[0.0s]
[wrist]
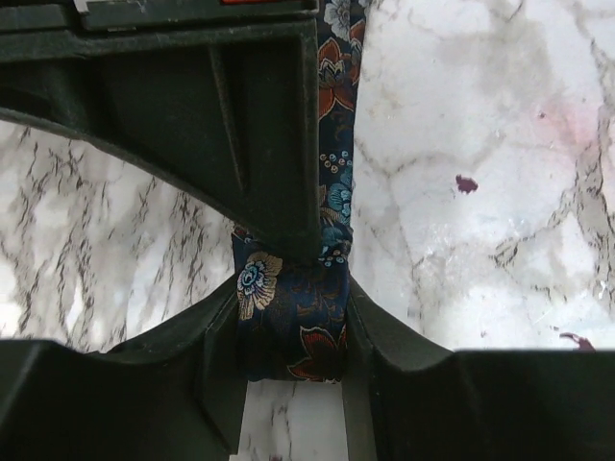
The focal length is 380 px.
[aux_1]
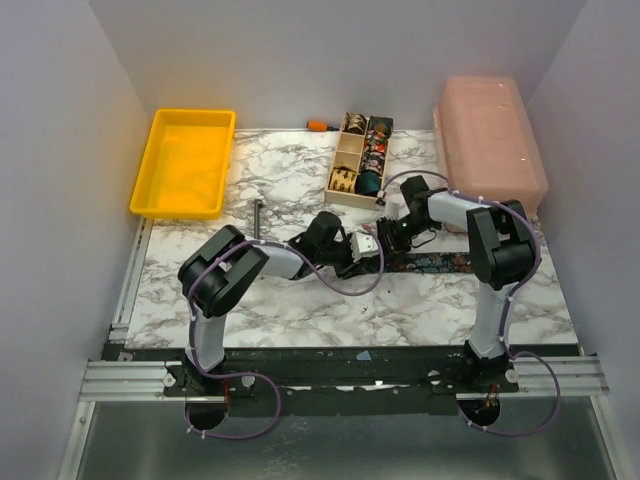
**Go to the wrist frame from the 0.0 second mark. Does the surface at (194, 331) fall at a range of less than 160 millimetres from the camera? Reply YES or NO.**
YES

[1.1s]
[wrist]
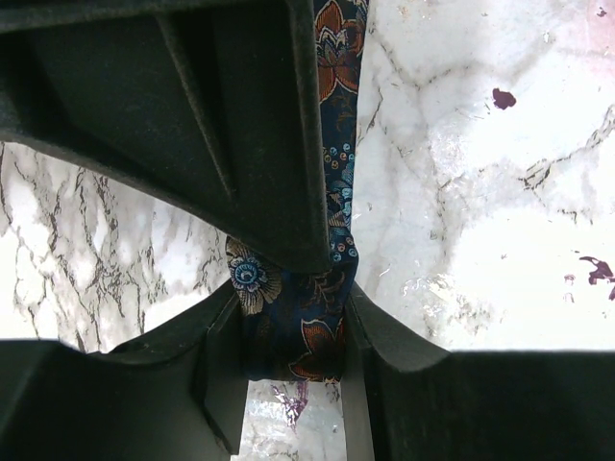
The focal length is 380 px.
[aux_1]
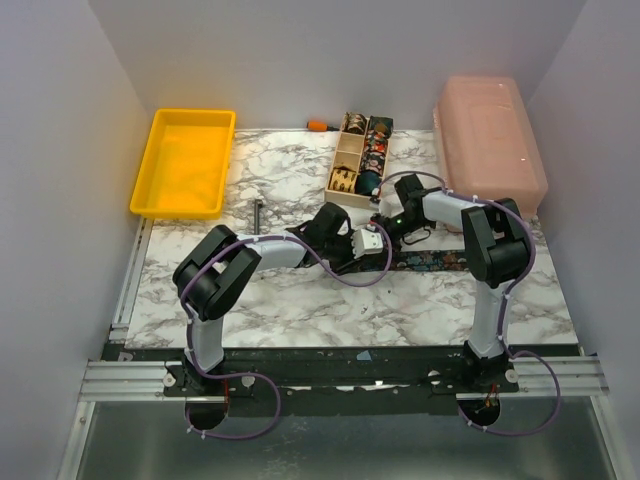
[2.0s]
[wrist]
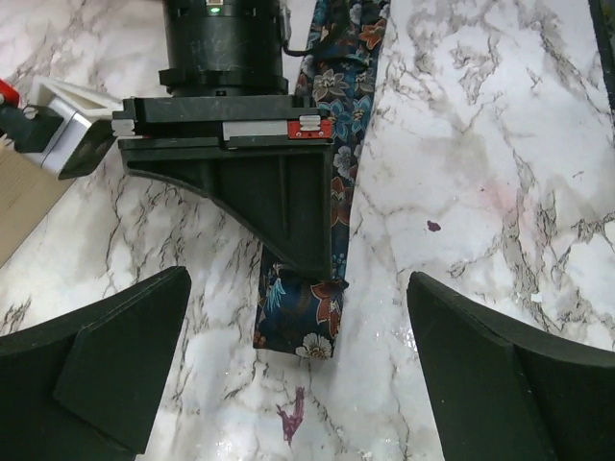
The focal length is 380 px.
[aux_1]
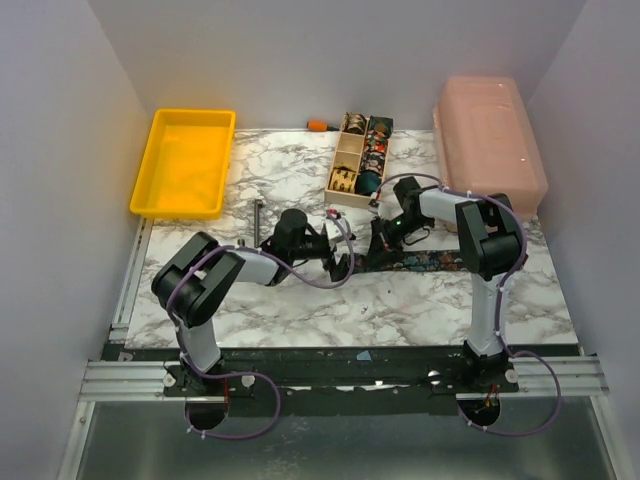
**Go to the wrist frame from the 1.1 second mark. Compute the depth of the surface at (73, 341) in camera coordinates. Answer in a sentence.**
Relative to the camera, the surface at (73, 341) sits at a depth of 159 millimetres.

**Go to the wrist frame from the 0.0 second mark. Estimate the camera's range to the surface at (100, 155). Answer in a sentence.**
The surface at (100, 155) sits 171 millimetres from the camera.

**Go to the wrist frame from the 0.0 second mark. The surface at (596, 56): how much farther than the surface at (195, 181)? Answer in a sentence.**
The camera's distance to the surface at (596, 56) is greater than its distance to the surface at (195, 181) by 79 millimetres.

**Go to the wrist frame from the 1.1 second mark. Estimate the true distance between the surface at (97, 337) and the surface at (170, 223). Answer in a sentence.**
The distance of the surface at (97, 337) from the surface at (170, 223) is about 59 millimetres.

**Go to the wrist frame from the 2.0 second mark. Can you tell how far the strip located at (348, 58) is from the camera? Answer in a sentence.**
From where the picture was taken, the strip located at (348, 58) is about 290 millimetres away.

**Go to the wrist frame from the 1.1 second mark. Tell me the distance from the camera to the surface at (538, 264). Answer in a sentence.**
The distance from the camera to the surface at (538, 264) is 149 millimetres.

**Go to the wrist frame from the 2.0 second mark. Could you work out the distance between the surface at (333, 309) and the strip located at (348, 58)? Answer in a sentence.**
A straight line from the surface at (333, 309) to the strip located at (348, 58) would be 201 millimetres long.

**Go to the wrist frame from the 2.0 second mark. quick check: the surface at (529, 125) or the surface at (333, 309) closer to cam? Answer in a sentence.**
Of the surface at (333, 309) and the surface at (529, 125), the one nearer the lens is the surface at (333, 309).

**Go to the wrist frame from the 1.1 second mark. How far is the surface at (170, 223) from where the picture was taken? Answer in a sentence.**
Judging by eye, the surface at (170, 223) is 156 millimetres from the camera.

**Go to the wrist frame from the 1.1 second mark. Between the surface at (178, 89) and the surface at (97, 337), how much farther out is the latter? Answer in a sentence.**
Along the optical axis, the surface at (97, 337) is offset behind the surface at (178, 89) by 80 millimetres.

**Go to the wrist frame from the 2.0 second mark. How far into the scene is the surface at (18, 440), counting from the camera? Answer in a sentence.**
The range from the camera to the surface at (18, 440) is 68 millimetres.

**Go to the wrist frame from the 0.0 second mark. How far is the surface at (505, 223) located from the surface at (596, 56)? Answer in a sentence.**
The real-world distance between the surface at (505, 223) and the surface at (596, 56) is approximately 96 millimetres.

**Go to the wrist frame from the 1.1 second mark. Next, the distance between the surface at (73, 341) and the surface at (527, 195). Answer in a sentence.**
The actual distance between the surface at (73, 341) and the surface at (527, 195) is close to 198 millimetres.

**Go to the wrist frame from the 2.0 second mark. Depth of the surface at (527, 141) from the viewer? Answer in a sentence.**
The surface at (527, 141) sits 287 millimetres from the camera.

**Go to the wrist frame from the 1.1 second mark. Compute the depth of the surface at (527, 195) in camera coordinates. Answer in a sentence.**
From where the picture was taken, the surface at (527, 195) is about 149 millimetres away.

